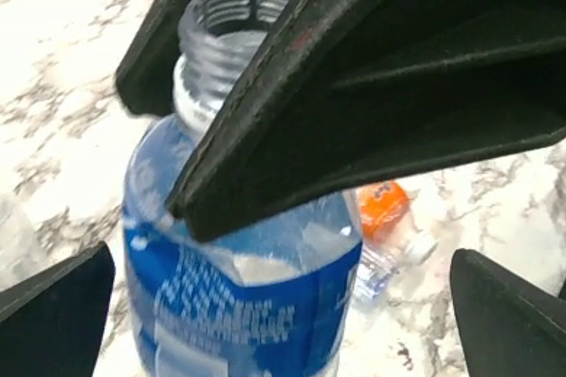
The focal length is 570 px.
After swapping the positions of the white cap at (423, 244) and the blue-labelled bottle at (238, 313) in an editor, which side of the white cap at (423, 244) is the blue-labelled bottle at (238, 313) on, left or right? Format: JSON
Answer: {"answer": "right"}
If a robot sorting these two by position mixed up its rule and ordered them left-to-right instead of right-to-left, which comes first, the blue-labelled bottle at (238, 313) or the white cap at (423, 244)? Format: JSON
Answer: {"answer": "the blue-labelled bottle"}
